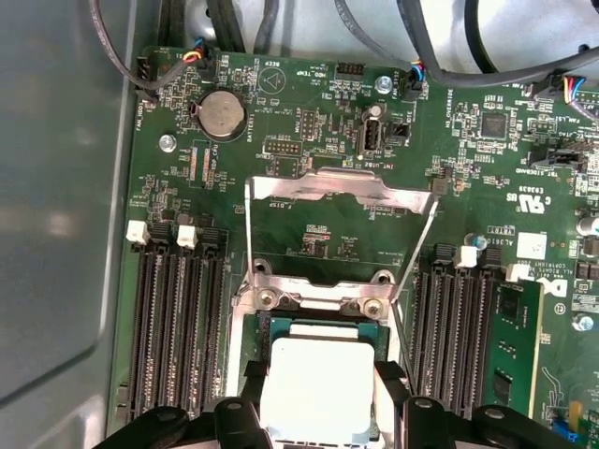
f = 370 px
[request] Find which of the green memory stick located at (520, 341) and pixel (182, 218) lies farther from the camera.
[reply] pixel (182, 218)
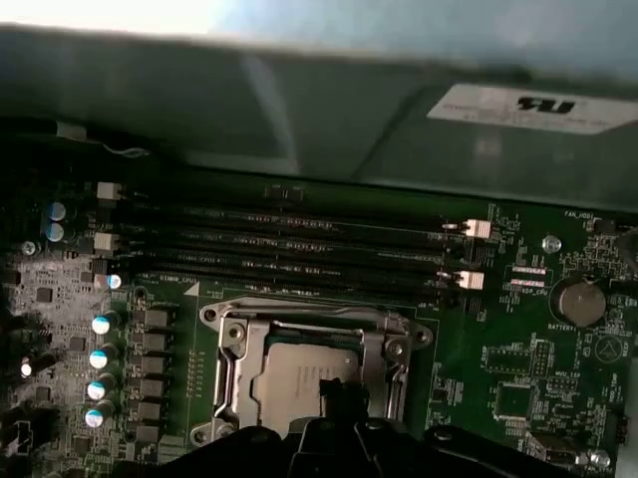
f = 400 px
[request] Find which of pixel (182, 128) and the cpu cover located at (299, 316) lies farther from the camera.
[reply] cpu cover located at (299, 316)
